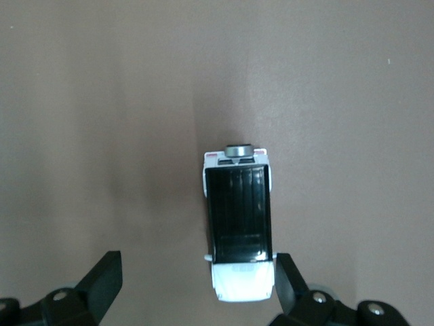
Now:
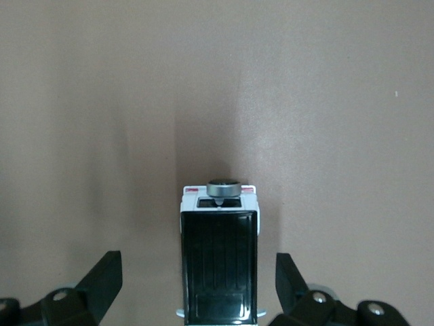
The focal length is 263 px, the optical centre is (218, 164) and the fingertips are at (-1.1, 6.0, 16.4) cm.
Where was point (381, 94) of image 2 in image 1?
[375, 62]
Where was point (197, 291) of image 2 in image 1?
[222, 233]
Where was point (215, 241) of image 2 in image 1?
[235, 191]
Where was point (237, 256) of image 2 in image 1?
[253, 203]
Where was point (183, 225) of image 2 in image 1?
[207, 180]
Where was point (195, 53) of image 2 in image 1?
[208, 38]
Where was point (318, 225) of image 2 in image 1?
[323, 183]
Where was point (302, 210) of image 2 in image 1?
[308, 170]
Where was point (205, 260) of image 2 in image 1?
[227, 208]
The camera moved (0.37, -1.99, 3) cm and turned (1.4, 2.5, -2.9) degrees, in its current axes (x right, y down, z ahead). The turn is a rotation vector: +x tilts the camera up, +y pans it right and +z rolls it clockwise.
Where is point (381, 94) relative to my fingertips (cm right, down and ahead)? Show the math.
In image 1: (375, 62)
Lens distortion: small
Without the rotation = (375, 62) rotated by (-1.4, -2.5, 2.9) degrees = (363, 79)
Disparity in x = 363 − 381 = -18 px
Pixels from centre = 363 − 218 = 145 px
Depth = (focal length × move right − pixels from centre × move ahead) / disparity = (263 × 0.37 − 145 × 3) / (-18) = (97.31 − 435) / (-18) = -337.69 / (-18) = 18.8 cm
Right of the camera ≈ 11.8 cm
Down from the camera ≈ -5.1 cm
Offset = (right, down, depth) − fingertips = (11.8, -5.1, 18.8) − (-1.1, 6.0, 16.4) = (12.9, -11.1, 2.4) cm
Would closing now pinch that exact spot? no
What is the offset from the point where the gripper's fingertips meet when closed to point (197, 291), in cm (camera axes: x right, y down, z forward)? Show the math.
In image 1: (222, 233)
Lens distortion: small
Without the rotation = (222, 233) rotated by (-1.4, -2.5, 2.9) degrees = (207, 240)
Disparity in y = 240 − 291 = -51 px
Pixels from centre = 240 − 164 = 76 px
Depth = (focal length × move down − pixels from centre × move ahead) / disparity = (263 × (-1.99) − 76 × 3) / (-51) = (-523.37 − 228) / (-51) = -751.37 / (-51) = 14.7 cm
Right of the camera = (x − centre x) × depth / focal length = (197 − 218) × 14.7 / 263 = -1.2 cm
Down from the camera = (y − centre y) × depth / focal length = (291 − 164) × 14.7 / 263 = 7.1 cm
Offset = (right, down, depth) − fingertips = (-1.2, 7.1, 14.7) − (-1.1, 6.0, 16.4) = (-0.1, 1.1, -1.7) cm
Would closing now pinch that exact spot? yes
